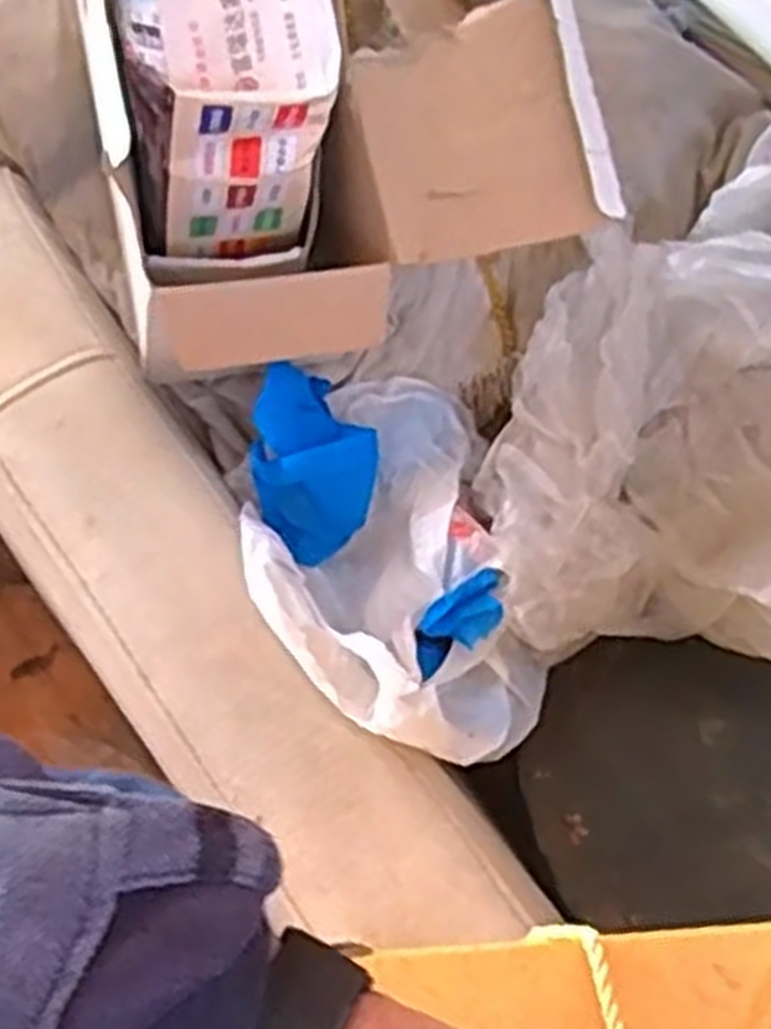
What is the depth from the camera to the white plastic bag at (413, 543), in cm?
75.7
